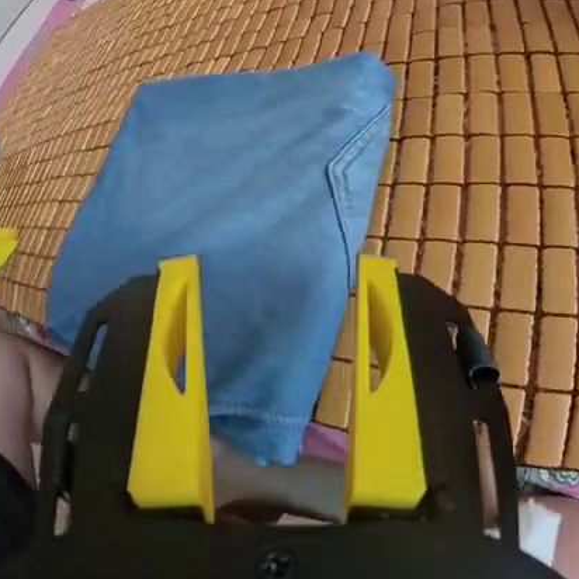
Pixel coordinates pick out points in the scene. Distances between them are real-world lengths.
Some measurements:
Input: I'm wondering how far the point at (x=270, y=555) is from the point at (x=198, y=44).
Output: 59.5cm
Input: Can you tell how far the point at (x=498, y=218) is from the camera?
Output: 22.7cm
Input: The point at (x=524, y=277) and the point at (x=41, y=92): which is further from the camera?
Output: the point at (x=41, y=92)
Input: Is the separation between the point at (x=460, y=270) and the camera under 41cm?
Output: yes
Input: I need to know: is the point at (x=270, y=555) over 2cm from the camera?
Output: yes
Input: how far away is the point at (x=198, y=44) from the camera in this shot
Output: 48.5cm
